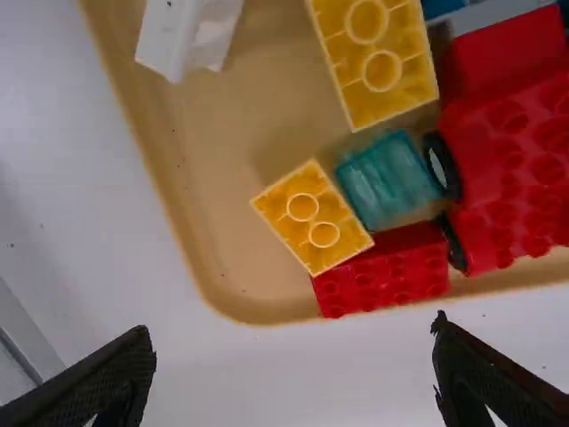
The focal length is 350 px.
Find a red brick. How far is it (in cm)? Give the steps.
Position in the image: (382, 271)
Endpoints: (313, 284), (447, 256)
Size in the image = sqrt((447 - 313)^2 + (284 - 256)^2) = 137 px
Actual size ≈ 6.3 cm
Depth = focal length * actual size / size in the image = 350 * 6.3 / 137 = 16.1 cm
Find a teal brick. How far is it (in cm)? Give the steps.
Position in the image: (388, 181)
Endpoints: (348, 201), (422, 159)
Size in the image = sqrt((422 - 348)^2 + (201 - 159)^2) = 85 px
Actual size ≈ 3.4 cm
Depth = focal length * actual size / size in the image = 350 * 3.4 / 85 = 14.0 cm
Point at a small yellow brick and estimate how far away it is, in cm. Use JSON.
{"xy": [313, 218], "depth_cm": 14.7}
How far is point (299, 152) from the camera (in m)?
0.154
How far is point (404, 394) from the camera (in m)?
0.248
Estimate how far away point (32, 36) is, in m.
0.132
